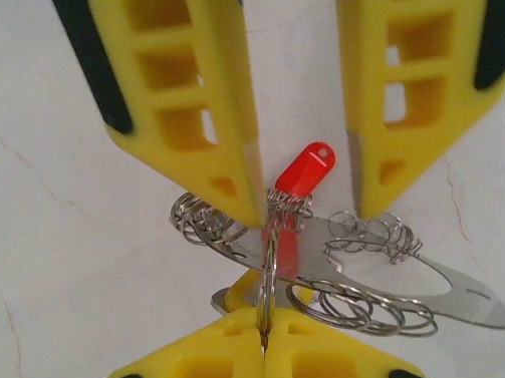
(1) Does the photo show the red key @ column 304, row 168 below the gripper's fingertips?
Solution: no
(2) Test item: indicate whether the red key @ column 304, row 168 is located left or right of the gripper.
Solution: right
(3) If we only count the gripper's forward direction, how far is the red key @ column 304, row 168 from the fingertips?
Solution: 15.9 cm
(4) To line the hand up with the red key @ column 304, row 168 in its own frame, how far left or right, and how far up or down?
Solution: right 2.5 cm, down 2.7 cm
